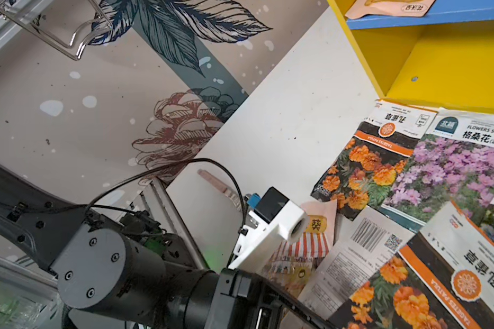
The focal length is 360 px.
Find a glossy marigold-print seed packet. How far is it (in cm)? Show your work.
Position in the image: (356, 182)
Edges: (337, 208), (412, 107)
Apparent size = √((412 - 337)² + (208 - 107)²) = 126 px
Physical size ≈ 16.8 cm
Depth = focal length · physical size / apparent size = 360 · 16.8 / 126 = 48.0 cm
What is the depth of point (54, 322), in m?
0.68
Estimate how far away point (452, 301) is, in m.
0.32
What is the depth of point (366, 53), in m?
0.49
